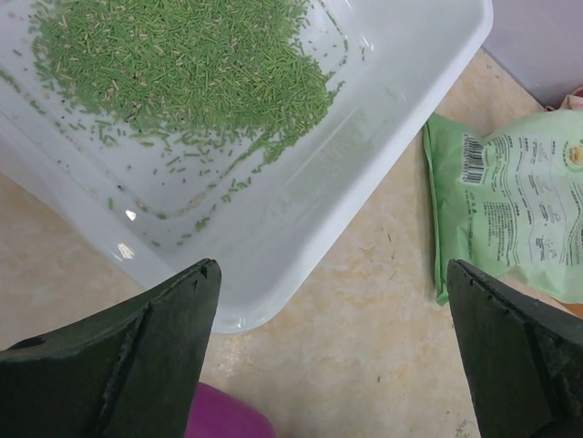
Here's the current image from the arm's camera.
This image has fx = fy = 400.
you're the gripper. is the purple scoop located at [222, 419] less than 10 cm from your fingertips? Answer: No
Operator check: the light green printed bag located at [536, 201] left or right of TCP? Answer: Right, that's it.
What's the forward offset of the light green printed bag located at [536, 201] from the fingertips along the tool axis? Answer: 10.2 in forward.
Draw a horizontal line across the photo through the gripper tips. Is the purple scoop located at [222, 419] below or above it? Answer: In the photo, the purple scoop located at [222, 419] is below the gripper tips.
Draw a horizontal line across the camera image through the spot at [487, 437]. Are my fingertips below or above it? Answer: The fingertips appear above the spot at [487, 437] in the camera image.
